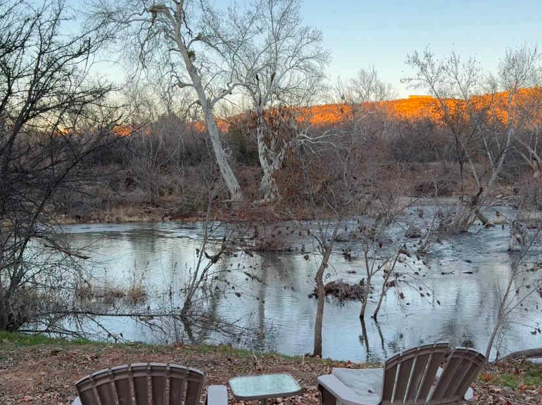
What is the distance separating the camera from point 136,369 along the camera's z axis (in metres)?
2.90

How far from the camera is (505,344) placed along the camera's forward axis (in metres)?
10.3

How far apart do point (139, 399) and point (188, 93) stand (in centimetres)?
2737

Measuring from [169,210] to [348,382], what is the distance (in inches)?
977

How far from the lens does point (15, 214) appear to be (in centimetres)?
924

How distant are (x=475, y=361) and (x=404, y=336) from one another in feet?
25.4

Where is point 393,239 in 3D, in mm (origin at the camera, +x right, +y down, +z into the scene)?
(4149, 1250, 18233)

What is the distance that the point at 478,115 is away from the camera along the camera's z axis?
79.4 feet

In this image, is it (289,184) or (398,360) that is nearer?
(398,360)

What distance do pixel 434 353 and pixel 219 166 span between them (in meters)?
19.1

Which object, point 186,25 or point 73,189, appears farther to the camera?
point 186,25

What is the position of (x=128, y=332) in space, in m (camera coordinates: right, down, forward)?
(-2.85, 2.62, 10.98)

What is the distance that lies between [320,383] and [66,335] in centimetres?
804

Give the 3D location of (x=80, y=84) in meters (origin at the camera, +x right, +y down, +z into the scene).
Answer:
(-3.09, -1.92, 9.15)

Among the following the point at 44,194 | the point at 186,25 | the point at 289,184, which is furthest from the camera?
the point at 186,25

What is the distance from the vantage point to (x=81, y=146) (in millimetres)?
9462

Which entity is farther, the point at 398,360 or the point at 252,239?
the point at 252,239

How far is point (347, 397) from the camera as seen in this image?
3191 mm

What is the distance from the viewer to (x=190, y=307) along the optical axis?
11.5 metres

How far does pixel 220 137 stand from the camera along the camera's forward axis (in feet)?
103

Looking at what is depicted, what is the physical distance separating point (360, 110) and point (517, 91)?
744 cm

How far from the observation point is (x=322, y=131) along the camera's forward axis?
30.1 m

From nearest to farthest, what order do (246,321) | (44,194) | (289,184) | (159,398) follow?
(159,398) < (44,194) < (246,321) < (289,184)
